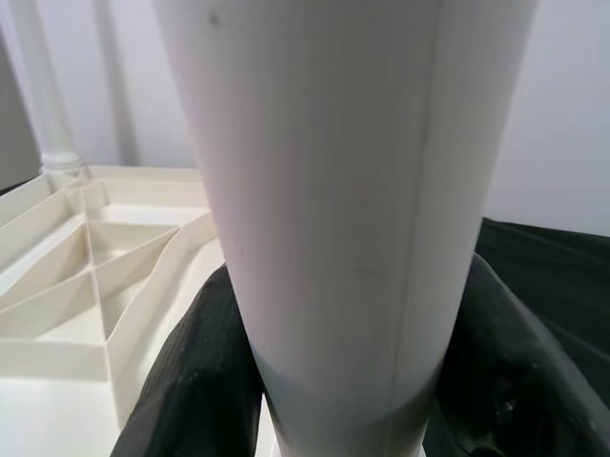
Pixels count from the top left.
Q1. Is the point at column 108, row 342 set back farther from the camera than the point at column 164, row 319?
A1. nope

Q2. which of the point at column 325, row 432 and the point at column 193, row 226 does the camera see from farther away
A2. the point at column 193, row 226

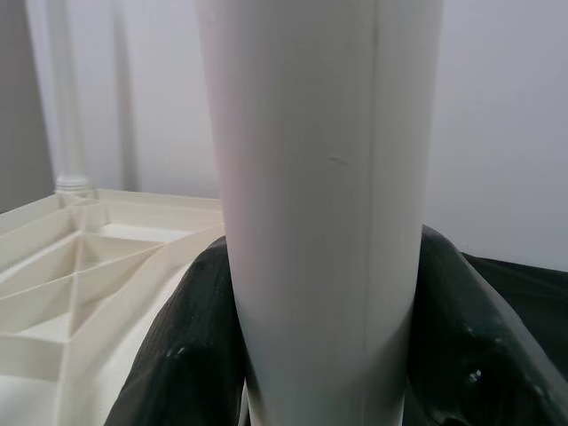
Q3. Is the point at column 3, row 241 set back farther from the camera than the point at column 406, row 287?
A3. yep

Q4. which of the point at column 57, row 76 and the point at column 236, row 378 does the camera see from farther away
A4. the point at column 57, row 76

